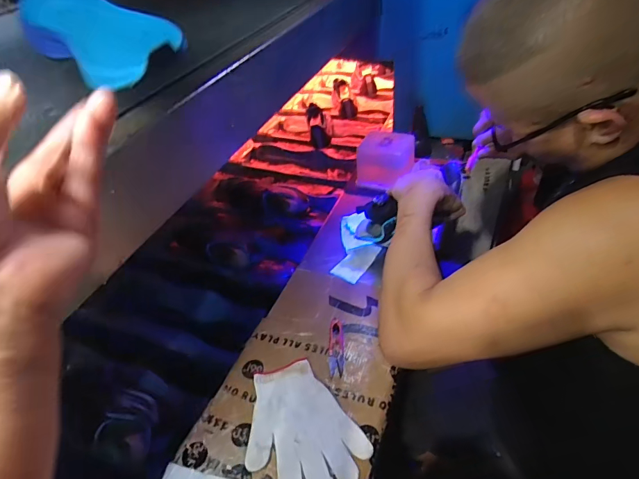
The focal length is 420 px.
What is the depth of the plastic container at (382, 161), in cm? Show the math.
Edges: (385, 131), (385, 191)
Actual span ≈ 14.0 cm
Span in the image = 191 - 131 = 60 px
Distance from the camera = focal length × actual span / span in the image = 420 × 14.0 / 60 = 98.0 cm
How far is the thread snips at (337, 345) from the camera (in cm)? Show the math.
Edges: (336, 318), (336, 377)
Actual span ≈ 9.4 cm
Span in the image = 377 - 318 = 59 px
Distance from the camera = focal length × actual span / span in the image = 420 × 9.4 / 59 = 66.9 cm
